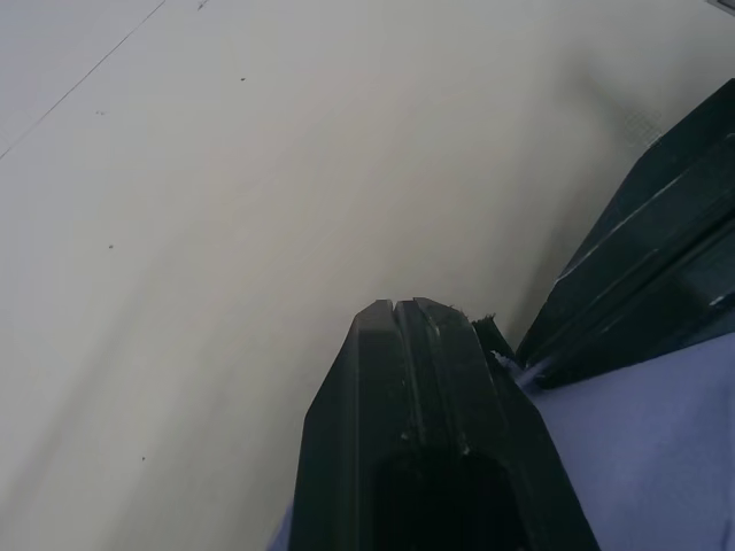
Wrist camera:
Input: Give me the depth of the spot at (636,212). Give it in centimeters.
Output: 8.0 cm
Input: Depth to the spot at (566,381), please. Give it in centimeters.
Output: 8.2 cm
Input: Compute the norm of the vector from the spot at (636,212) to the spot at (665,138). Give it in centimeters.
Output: 1.8 cm
